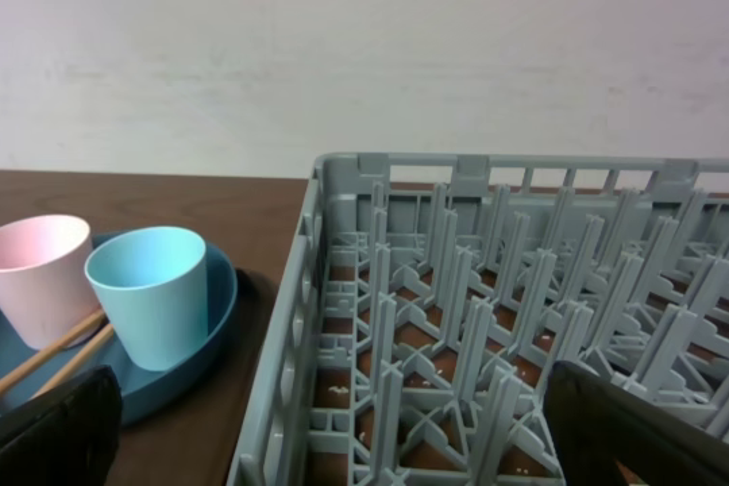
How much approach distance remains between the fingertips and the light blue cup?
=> 8.1 inches
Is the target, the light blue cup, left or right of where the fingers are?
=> left
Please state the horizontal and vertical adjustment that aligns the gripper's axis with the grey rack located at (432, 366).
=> right 2.9 inches, down 5.0 inches
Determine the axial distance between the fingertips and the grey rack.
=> 6.4 inches
